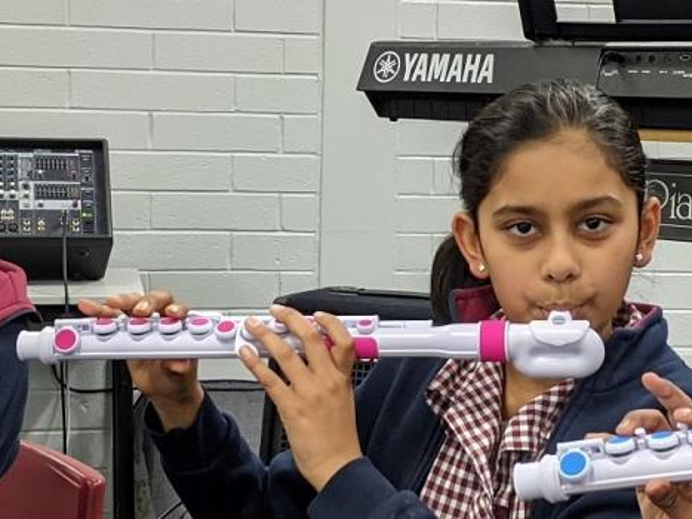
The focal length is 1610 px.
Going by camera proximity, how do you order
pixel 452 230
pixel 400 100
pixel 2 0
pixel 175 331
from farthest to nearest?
pixel 2 0 > pixel 400 100 > pixel 452 230 > pixel 175 331

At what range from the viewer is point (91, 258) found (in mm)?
3229

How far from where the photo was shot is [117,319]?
1436mm

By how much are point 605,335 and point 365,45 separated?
3.10 metres

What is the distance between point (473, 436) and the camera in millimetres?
1506

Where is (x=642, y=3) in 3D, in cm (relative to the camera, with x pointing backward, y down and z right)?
(-237, -38, 44)

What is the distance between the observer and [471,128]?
163 centimetres

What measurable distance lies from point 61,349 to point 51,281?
183 cm

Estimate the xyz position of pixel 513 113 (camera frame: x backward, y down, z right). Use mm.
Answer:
(-1563, -143, 164)

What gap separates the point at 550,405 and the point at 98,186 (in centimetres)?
197

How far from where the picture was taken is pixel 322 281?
4.62m

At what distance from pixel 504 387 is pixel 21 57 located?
310 cm

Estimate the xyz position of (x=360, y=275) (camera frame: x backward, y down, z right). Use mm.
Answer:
(-4627, 45, 44)

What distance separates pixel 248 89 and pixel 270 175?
250mm

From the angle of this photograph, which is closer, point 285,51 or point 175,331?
point 175,331

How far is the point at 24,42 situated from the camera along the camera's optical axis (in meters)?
4.39

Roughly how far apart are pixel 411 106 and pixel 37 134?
2.00 m

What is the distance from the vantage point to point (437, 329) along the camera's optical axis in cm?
135

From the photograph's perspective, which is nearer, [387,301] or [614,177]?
[614,177]

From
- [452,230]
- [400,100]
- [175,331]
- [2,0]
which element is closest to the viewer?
[175,331]

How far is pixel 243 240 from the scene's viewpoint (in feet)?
15.0

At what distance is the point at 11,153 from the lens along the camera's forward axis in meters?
3.27

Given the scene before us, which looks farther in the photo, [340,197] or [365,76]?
[340,197]
